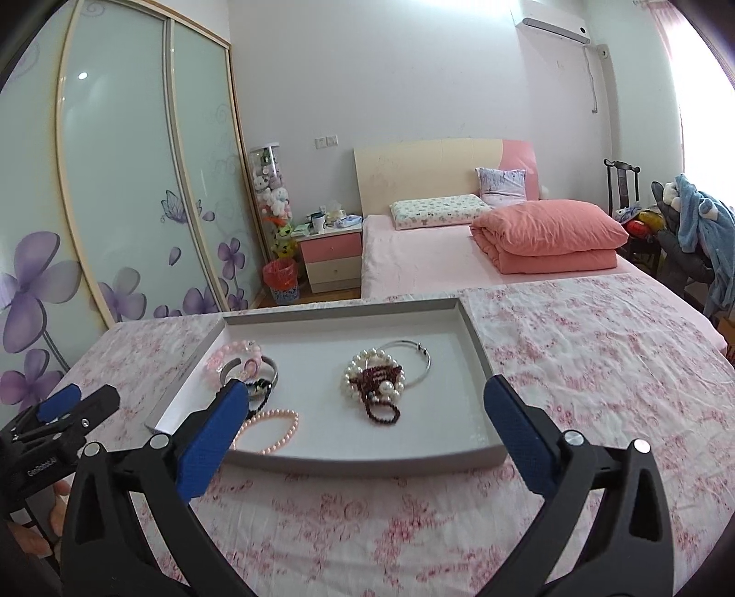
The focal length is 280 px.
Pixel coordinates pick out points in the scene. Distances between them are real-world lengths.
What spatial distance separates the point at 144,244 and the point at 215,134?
104.9cm

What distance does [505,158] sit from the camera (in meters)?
1.882

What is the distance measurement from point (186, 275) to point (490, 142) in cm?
231.5

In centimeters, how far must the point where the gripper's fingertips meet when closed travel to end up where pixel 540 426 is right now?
8.1

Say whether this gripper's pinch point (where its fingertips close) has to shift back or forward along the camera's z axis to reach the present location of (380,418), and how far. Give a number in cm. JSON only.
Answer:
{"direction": "forward", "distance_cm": 10.8}

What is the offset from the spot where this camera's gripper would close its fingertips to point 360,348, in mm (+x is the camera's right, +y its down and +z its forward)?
(-9, 22, 198)

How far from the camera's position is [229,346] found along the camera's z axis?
350 millimetres

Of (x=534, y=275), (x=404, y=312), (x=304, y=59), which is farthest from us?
(x=304, y=59)

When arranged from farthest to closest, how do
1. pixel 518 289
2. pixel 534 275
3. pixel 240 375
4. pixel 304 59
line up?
pixel 304 59
pixel 534 275
pixel 518 289
pixel 240 375

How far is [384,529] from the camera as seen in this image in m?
0.146

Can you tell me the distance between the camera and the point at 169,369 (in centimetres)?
33.3

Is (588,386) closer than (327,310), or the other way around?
(588,386)

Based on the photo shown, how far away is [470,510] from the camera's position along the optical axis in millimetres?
147

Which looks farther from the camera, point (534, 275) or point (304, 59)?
point (304, 59)

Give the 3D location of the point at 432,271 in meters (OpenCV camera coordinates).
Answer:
(0.285, -0.116, 1.209)

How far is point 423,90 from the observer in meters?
1.731

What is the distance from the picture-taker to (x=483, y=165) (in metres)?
1.923

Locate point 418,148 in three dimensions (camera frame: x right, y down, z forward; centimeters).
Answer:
(38.8, -113.5, 190.8)

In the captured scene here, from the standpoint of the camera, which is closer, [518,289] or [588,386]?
[588,386]

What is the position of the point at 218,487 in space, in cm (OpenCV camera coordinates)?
(-12.7, 16.3, 17.8)

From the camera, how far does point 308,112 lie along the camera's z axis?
6.018 feet

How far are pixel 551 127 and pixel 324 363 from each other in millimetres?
2719

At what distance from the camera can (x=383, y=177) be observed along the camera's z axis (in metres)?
2.009

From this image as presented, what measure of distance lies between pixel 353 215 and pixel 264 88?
1.333 m

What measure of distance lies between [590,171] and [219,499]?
319.3cm

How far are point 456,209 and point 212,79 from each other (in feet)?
6.642

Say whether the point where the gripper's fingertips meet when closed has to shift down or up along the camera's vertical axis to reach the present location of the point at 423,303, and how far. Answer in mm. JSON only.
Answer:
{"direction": "up", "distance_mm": 30}
